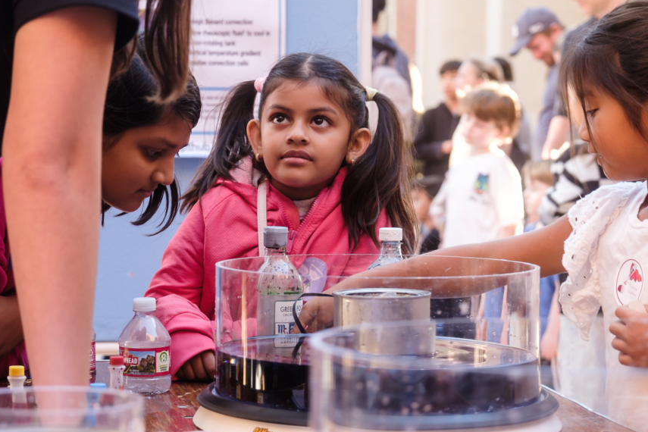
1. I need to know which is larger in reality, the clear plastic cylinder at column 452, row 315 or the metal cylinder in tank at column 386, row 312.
The clear plastic cylinder.
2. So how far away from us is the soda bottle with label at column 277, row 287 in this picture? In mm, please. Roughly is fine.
1183mm.
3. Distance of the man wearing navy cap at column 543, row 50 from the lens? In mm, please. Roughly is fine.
3975mm.
